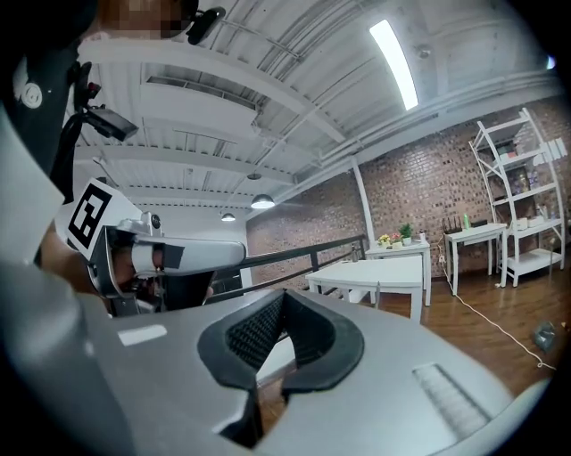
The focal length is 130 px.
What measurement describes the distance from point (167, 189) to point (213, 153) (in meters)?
2.145

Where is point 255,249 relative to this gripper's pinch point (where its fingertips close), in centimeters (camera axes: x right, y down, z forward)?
(-131.3, 111.7, 574.8)

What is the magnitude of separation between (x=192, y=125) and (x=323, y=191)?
282.2 centimetres

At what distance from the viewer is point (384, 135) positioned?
178.8 cm

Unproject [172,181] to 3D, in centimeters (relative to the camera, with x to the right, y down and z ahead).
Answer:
(-302.9, -113.9, 293.2)

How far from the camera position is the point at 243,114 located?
1394 mm

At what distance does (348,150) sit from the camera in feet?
7.115

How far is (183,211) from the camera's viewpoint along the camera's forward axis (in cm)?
425.0

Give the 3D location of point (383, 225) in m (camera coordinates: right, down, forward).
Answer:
(1.708, 0.040, 2.065)

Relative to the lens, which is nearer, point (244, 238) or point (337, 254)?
point (337, 254)

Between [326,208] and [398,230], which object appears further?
[326,208]

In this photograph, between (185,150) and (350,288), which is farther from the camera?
(185,150)

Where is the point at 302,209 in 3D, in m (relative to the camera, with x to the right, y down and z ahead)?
(0.454, -0.378, 3.658)

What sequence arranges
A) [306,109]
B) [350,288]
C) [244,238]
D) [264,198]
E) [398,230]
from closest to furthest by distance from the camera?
1. [350,288]
2. [306,109]
3. [398,230]
4. [264,198]
5. [244,238]

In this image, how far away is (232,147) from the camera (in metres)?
2.309

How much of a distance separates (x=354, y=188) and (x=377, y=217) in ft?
2.424

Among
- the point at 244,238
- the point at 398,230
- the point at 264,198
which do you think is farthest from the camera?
the point at 244,238

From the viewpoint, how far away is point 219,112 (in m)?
1.293

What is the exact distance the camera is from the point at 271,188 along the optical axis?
13.923 feet

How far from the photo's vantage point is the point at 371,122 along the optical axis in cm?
180.7

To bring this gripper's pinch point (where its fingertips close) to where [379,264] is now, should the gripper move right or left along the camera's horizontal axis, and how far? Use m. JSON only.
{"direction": "right", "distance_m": 0.728}

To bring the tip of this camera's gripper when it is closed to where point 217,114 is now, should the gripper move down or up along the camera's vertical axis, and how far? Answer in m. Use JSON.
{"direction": "up", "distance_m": 1.422}

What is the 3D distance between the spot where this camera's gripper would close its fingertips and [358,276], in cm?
85.6

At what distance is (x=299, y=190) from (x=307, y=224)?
1.004 m

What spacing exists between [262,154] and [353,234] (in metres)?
2.499

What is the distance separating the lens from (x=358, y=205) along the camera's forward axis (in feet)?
7.999

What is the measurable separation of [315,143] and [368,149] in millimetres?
1029
